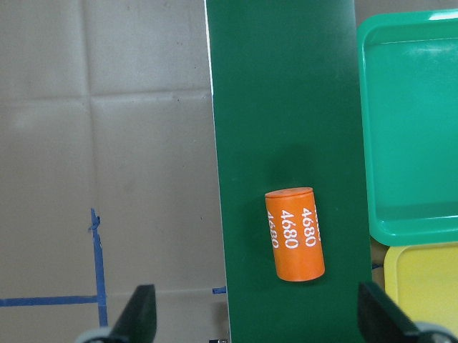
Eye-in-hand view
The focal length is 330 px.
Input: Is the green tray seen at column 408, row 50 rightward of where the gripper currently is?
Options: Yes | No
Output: Yes
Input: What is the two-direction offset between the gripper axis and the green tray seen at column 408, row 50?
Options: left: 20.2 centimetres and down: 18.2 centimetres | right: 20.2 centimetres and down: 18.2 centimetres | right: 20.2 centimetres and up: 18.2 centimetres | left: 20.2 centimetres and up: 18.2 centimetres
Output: right: 20.2 centimetres and up: 18.2 centimetres
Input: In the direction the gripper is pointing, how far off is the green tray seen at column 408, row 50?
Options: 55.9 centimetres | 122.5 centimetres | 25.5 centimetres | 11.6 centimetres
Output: 25.5 centimetres
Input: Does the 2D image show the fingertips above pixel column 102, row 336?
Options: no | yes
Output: yes
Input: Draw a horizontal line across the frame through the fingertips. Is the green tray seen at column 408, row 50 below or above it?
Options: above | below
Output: above
